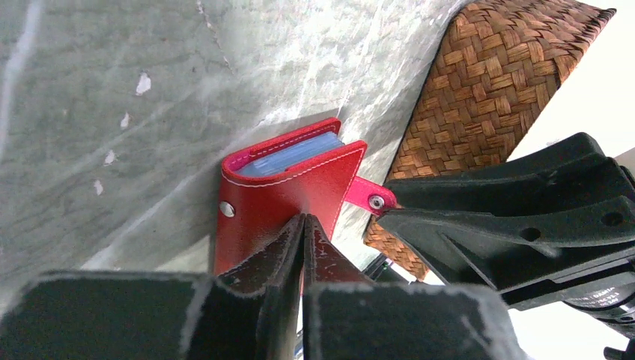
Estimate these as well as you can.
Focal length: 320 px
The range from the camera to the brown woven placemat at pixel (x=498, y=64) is 20 centimetres.
